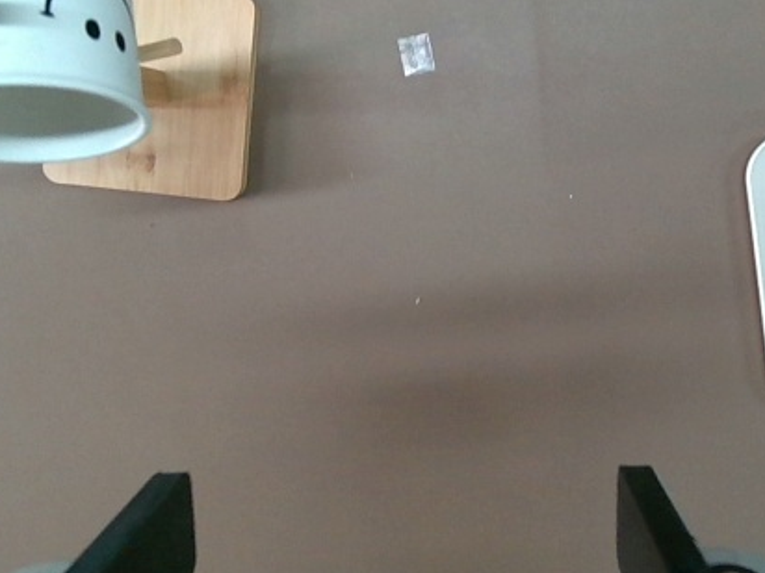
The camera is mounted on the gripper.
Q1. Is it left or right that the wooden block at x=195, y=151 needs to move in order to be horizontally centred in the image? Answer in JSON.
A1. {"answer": "right"}

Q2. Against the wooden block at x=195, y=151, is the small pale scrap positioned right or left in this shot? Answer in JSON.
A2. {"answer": "right"}

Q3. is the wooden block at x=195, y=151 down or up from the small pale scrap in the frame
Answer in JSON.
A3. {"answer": "down"}

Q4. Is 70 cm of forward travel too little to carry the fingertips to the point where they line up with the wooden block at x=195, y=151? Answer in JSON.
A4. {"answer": false}

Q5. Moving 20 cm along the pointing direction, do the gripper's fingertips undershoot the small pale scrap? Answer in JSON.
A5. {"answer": true}

